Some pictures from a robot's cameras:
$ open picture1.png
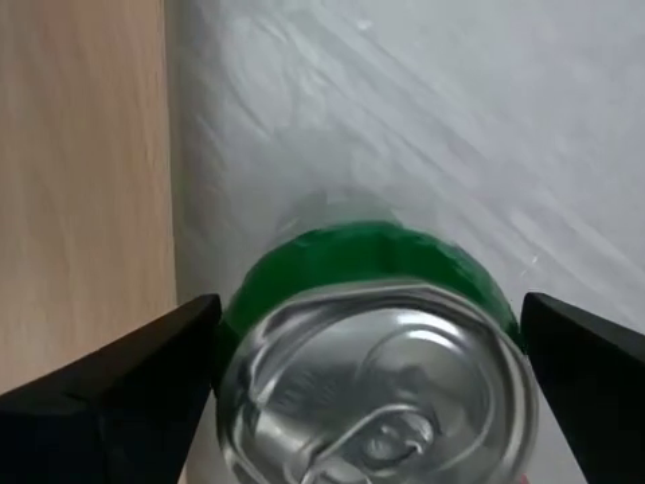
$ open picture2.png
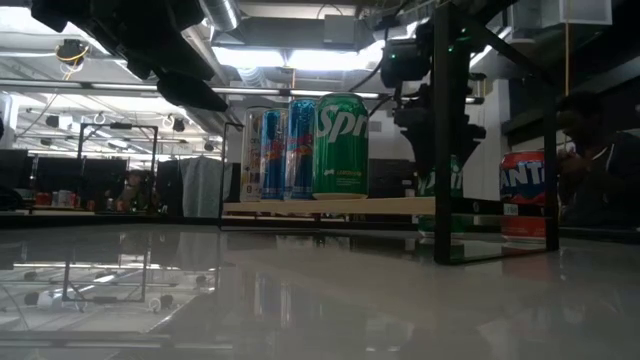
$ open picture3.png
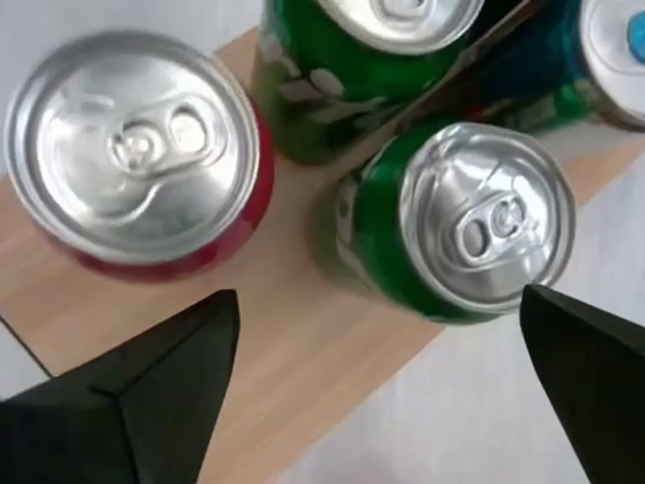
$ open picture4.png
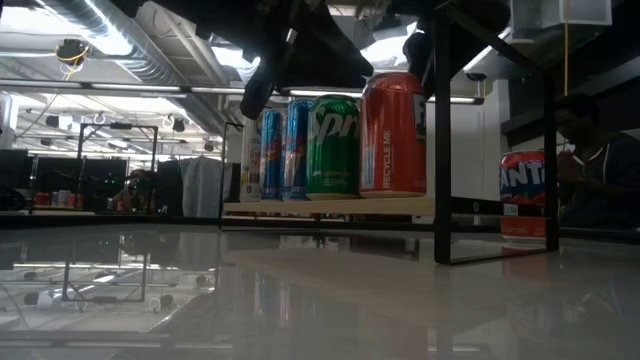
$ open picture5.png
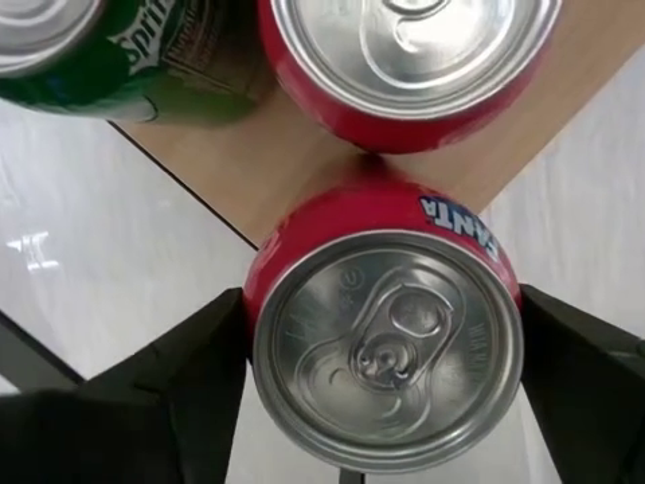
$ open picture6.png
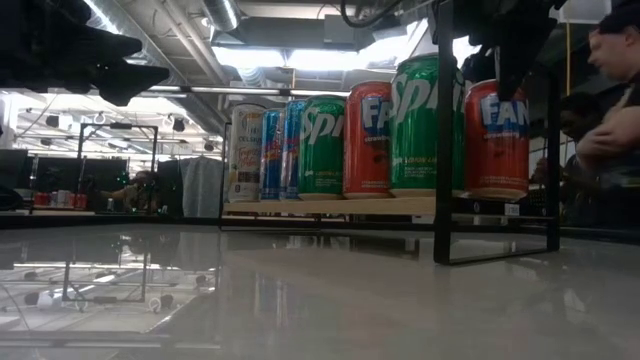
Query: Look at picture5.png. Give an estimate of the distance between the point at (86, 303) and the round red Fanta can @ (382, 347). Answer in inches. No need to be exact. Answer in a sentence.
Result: The point at (86, 303) and the round red Fanta can @ (382, 347) sit about 10 inches from each other.
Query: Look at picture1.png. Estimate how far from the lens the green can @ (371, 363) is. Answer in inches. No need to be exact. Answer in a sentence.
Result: In camera coordinates, the green can @ (371, 363) has a depth of 3 inches.
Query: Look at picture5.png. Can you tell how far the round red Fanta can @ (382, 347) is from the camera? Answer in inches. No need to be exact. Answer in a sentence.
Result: The distance between the camera and the round red Fanta can @ (382, 347) comes out to 3 inches.
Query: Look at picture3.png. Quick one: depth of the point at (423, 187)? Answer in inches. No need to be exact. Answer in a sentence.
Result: The distance between the camera and the point at (423, 187) comes out to 4 inches.
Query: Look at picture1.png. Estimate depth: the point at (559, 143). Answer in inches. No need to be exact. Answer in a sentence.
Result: The point at (559, 143) has a depth from the camera of 7 inches.
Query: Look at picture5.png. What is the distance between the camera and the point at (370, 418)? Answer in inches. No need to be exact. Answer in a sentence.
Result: The point at (370, 418) sits 4 inches from the camera.
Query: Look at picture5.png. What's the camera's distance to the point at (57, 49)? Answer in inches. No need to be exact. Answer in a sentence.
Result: The depth of the point at (57, 49) is 3 inches.
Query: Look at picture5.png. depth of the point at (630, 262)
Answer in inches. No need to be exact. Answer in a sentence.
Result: Looking through the camera, the point at (630, 262) is about 10 inches away.
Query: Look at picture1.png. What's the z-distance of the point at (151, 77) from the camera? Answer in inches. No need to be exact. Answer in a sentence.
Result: Judging by eye, the point at (151, 77) is 6 inches from the camera.
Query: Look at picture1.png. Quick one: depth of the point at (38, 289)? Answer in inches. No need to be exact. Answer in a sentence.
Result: The distance from the camera to the point at (38, 289) is 6 inches.
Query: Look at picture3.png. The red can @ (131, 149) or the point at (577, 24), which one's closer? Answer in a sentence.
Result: Of the two, the point at (577, 24) and the red can @ (131, 149), the one nearest the camera is the red can @ (131, 149).
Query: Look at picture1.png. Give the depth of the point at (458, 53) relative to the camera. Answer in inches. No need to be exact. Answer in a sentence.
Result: The range from the camera to the point at (458, 53) is 7 inches.
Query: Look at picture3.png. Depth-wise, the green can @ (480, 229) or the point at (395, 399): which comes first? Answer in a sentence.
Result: Measured from the camera, the closer of the green can @ (480, 229) and the point at (395, 399) is the green can @ (480, 229).
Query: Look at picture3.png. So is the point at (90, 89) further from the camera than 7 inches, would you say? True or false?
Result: False.
